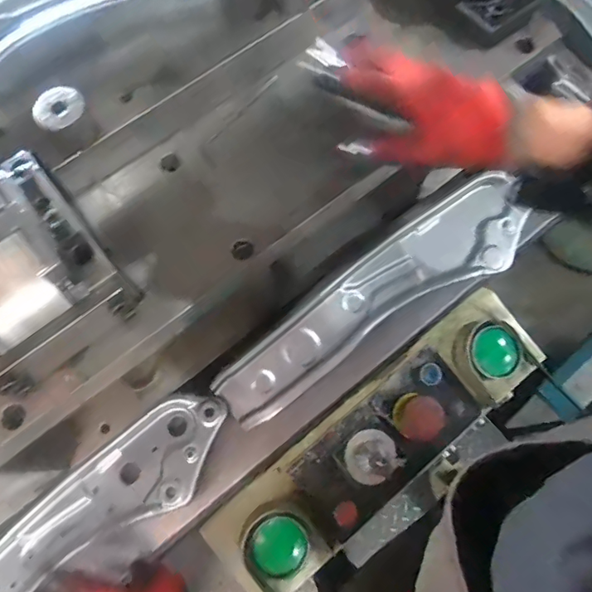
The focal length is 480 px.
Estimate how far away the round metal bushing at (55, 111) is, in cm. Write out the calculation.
Opposite edges: (31, 108), (85, 108)
Physical span ≈ 4.5 cm
Span in pixels = 85 − 31 = 54 px
Distance from the camera = focal length × physical span / span in pixels = 480 × 4.5 / 54 = 40.0 cm
